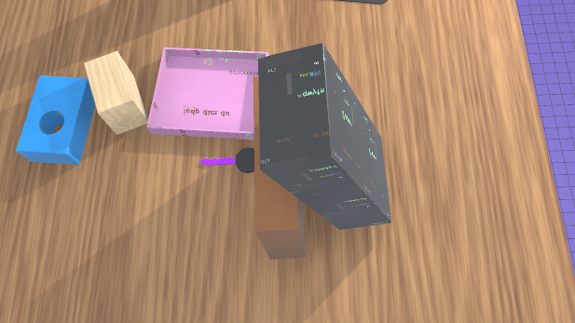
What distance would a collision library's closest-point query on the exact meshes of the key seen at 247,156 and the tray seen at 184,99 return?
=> About 0.4 inches
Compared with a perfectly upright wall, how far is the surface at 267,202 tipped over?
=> About 90 deg
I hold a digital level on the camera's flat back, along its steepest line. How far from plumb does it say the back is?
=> About 69 deg
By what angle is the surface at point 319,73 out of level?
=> About 17 deg
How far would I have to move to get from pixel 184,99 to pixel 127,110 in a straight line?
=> About 2.5 inches
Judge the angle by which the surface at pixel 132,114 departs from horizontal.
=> About 90 deg
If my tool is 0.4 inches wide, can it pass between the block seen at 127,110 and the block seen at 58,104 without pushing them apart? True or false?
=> False
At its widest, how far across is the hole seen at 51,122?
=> About 1.0 inches
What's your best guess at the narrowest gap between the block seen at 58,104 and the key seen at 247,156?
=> About 4.7 inches
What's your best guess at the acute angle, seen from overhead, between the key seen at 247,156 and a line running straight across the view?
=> About 10 deg
